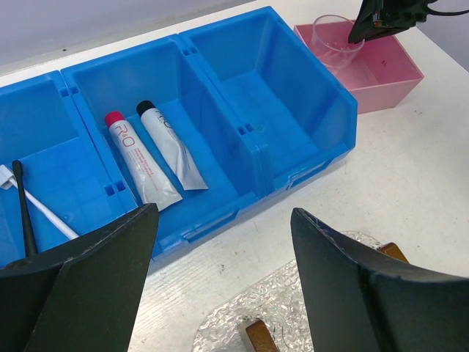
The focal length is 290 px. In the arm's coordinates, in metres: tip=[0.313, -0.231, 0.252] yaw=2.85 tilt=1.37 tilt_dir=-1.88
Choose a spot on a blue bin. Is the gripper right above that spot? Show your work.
Blue bin: at (294, 108)
Where the gripper would land: (207, 280)
Error right in the image: about 0.122 m
Error up in the image: about 0.263 m
Image right, in the arm's axes = (cos(yaw), sin(yaw)) = (cos(2.85), sin(2.85)) = (-0.958, 0.287)
Image up, in the arm's axes = (-sin(yaw), cos(yaw)) = (-0.287, -0.958)
Move = error right * image right + error up * image up = 0.122 * (-0.958, 0.287) + 0.263 * (-0.287, -0.958) = (-0.192, -0.217) m
New position = tip + move = (0.313, -0.231) + (-0.192, -0.217) = (0.121, -0.448) m
Distance to move = sqrt((-0.192)^2 + (-0.217)^2) = 0.290 m
Lined up (within 0.02 m)? 0.290 >= 0.02, so no
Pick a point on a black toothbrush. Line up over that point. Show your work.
Black toothbrush: at (28, 234)
Where the gripper would land: (207, 280)
Error right in the image: about -0.217 m
Error up in the image: about 0.040 m
Image right, in the arm's axes = (cos(yaw), sin(yaw)) = (cos(2.85), sin(2.85)) = (-0.958, 0.287)
Image up, in the arm's axes = (-sin(yaw), cos(yaw)) = (-0.287, -0.958)
Move = error right * image right + error up * image up = -0.217 * (-0.958, 0.287) + 0.040 * (-0.287, -0.958) = (0.196, -0.101) m
New position = tip + move = (0.313, -0.231) + (0.196, -0.101) = (0.509, -0.332) m
Distance to move = sqrt(0.196^2 + (-0.101)^2) = 0.220 m
Lined up already (within 0.02 m)? 0.220 >= 0.02, so no
